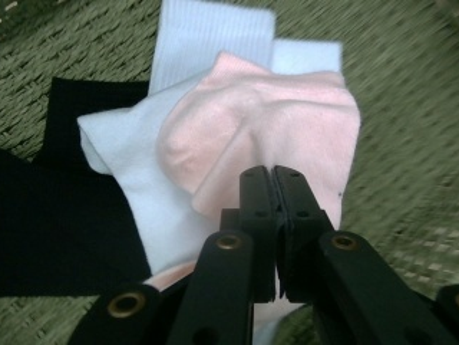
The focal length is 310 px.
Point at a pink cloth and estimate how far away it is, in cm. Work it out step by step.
Position in the image: (257, 118)
Endpoints: (163, 126), (352, 160)
Size in pixels = sqrt((352 - 163)^2 + (160 - 126)^2) = 192 px
True size: about 9.0 cm
Depth = focal length * true size / size in pixels = 310 * 9.0 / 192 = 14.5 cm
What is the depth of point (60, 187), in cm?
15.7
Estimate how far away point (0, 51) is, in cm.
17.5
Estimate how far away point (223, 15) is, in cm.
18.9
